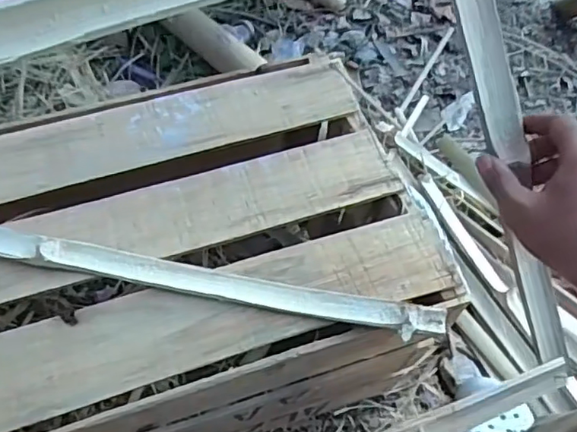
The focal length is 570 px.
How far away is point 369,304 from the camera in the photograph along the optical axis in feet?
1.842

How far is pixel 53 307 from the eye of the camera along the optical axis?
88.8 cm

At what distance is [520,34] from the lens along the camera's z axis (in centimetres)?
128.7

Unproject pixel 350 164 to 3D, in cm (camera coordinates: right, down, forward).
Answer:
(6.9, -5.8, 65.0)

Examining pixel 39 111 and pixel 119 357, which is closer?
pixel 119 357

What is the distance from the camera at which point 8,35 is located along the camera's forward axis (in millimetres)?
304

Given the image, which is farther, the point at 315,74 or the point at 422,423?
the point at 315,74

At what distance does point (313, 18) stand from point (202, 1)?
3.244 ft

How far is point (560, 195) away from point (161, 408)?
0.388m

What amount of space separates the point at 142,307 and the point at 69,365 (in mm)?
84

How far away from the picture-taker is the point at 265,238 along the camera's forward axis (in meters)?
0.985

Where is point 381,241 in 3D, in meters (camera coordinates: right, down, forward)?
(0.097, 0.027, 0.606)

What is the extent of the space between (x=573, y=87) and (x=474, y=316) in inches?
23.05

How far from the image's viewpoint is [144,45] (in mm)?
1186

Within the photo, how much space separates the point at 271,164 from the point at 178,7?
1.018 ft

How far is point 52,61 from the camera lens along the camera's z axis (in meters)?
1.108

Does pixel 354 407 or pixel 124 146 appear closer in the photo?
pixel 124 146

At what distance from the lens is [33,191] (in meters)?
0.599

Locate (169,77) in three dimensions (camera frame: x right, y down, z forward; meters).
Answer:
(-0.244, -0.283, 1.153)

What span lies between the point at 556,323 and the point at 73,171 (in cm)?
50.8

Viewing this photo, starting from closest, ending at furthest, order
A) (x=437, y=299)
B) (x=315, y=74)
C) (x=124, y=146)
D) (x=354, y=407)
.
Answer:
(x=437, y=299) < (x=124, y=146) < (x=315, y=74) < (x=354, y=407)

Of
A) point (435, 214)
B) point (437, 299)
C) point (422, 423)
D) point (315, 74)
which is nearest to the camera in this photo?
point (422, 423)

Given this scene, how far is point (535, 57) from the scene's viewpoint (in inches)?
49.50
